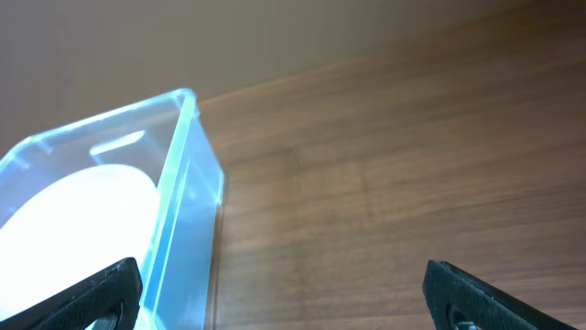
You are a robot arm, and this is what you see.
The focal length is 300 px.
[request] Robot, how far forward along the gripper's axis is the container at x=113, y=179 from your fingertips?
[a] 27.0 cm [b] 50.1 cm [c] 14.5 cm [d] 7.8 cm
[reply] [a]
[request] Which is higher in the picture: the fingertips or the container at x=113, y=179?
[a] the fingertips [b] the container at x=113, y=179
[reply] [b]
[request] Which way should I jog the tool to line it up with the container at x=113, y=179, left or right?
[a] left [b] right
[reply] [a]
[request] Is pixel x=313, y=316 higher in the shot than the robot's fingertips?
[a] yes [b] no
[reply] [b]
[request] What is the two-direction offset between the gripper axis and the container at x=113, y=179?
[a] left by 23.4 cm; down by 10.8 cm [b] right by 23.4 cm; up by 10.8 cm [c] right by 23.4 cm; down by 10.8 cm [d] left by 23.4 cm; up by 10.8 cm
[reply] [a]
